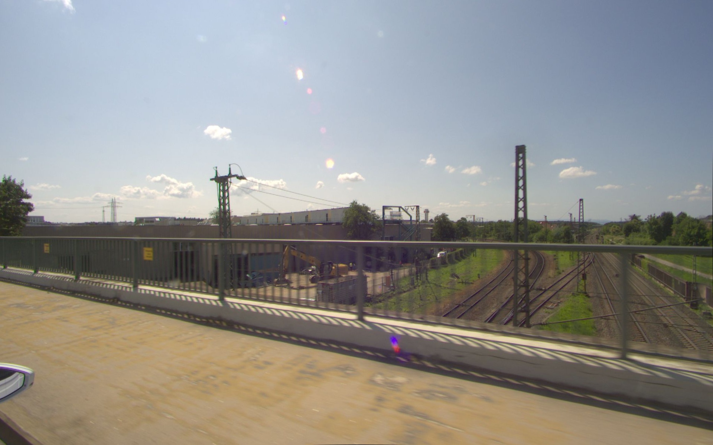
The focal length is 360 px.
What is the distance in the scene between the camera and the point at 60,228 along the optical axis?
186ft

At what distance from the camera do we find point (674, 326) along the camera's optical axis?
34.6 m

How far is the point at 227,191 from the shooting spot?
23.7 m

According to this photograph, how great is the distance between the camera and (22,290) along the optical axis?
798 cm

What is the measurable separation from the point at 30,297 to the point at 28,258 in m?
3.52

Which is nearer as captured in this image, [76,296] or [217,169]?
[76,296]

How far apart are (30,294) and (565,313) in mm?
43122

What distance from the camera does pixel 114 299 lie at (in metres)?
6.70

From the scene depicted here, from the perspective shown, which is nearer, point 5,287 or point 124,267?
point 124,267

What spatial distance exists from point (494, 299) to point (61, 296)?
47598 millimetres

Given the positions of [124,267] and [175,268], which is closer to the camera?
[175,268]

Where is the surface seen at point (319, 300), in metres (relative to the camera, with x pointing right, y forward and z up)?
(-4.30, 42.45, -7.96)

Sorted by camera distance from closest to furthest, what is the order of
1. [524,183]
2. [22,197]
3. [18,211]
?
[524,183] → [18,211] → [22,197]

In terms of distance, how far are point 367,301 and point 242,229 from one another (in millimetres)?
36997

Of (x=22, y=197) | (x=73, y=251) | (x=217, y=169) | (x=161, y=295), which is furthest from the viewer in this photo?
(x=22, y=197)

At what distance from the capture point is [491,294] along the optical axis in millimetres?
51040

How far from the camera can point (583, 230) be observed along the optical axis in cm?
4988

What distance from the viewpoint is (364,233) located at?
78.3m

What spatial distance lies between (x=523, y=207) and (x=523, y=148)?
96.1 inches

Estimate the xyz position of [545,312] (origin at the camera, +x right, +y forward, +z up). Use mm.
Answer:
(20809, 40247, -8786)

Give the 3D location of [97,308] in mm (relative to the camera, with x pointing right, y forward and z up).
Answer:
(-4355, 6123, -1286)

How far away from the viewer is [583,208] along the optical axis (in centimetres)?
4966

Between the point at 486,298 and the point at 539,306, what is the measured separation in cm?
679
